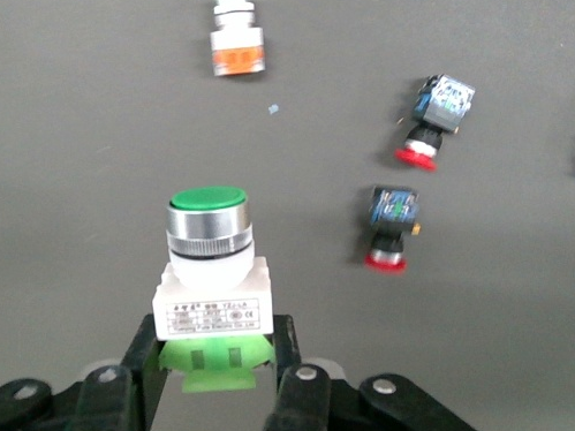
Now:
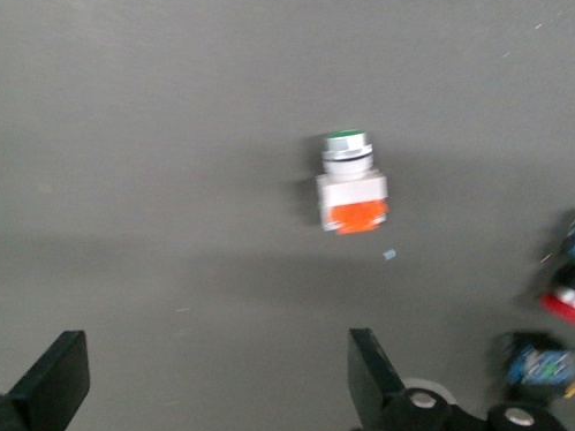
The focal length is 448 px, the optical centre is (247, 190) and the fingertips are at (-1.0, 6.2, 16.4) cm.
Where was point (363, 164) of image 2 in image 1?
[246, 17]
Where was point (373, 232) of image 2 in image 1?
[260, 86]
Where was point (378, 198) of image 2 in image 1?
[256, 45]
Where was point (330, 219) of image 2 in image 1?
[218, 61]
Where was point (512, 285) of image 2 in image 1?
[371, 141]
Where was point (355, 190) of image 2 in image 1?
[237, 36]
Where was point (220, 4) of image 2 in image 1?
out of view
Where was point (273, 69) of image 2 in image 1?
out of view
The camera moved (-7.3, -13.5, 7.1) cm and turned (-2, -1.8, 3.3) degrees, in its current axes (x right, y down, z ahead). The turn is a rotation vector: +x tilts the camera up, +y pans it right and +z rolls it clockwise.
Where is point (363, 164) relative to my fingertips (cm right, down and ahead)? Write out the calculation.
In image 1: (246, 17)
Lens distortion: small
With the camera's turn undone = (246, 17) rotated by (2, 1.8, -3.3) degrees = (250, -1)
Disparity in y = -1 - 164 = -165 px
Pixels from centre = -1 - 190 = -191 px
Depth = (focal length * move down - pixels from centre * move ahead) / disparity = (448 * (-13.5) - (-191) * 7.1) / (-165) = (-6048 - (-1356.1)) / (-165) = -4691.9 / (-165) = 28.4 cm
Right of the camera = (x - centre x) * depth / focal length = (363 - 247) * 28.4 / 448 = 7.4 cm
Down from the camera = (y - centre y) * depth / focal length = (164 - 190) * 28.4 / 448 = -1.6 cm
From the fingertips = (right, down, depth) - fingertips = (7.4, -1.6, 28.4) - (-1.0, 6.2, 16.4) = (8.4, -7.8, 12.0) cm
Between the fingers? no
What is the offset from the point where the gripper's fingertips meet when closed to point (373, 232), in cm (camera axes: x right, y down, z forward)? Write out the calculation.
In image 1: (260, 86)
Lens distortion: small
With the camera's turn undone = (260, 86) rotated by (2, 1.8, -3.3) degrees = (268, 68)
Disparity in y = 68 - 232 = -164 px
Pixels from centre = 68 - 190 = -122 px
Depth = (focal length * move down - pixels from centre * move ahead) / disparity = (448 * (-13.5) - (-122) * 7.1) / (-164) = (-6048 - (-866.2)) / (-164) = -5181.8 / (-164) = 31.6 cm
Right of the camera = (x - centre x) * depth / focal length = (373 - 247) * 31.6 / 448 = 8.9 cm
Down from the camera = (y - centre y) * depth / focal length = (232 - 190) * 31.6 / 448 = 3.0 cm
From the fingertips = (right, down, depth) - fingertips = (8.9, 3.0, 31.6) - (-1.0, 6.2, 16.4) = (9.9, -3.2, 15.2) cm
Between the fingers? no
